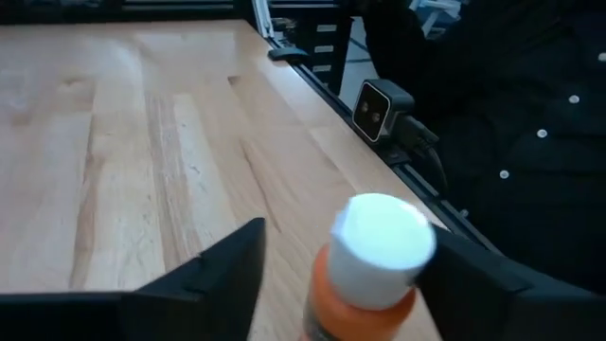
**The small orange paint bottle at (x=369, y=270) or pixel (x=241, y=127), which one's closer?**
The small orange paint bottle at (x=369, y=270) is closest.

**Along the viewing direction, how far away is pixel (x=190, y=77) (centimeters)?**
Depth: 36.7cm.

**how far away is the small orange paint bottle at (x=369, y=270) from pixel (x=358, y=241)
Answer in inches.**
About 0.3in.

